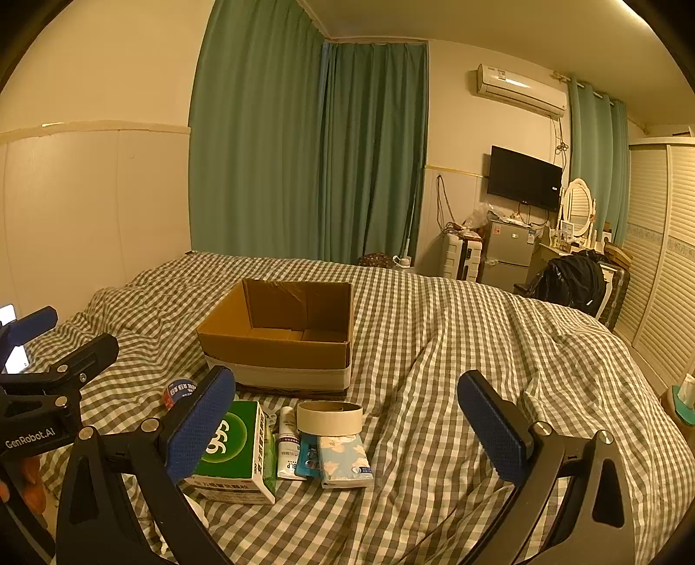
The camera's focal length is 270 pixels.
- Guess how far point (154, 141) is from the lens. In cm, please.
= 67.1
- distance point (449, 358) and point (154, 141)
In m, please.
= 1.129
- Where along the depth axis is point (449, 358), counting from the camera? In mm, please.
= 438
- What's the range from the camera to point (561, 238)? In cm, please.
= 167.9
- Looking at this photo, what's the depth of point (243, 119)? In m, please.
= 1.167
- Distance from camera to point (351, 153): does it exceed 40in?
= yes
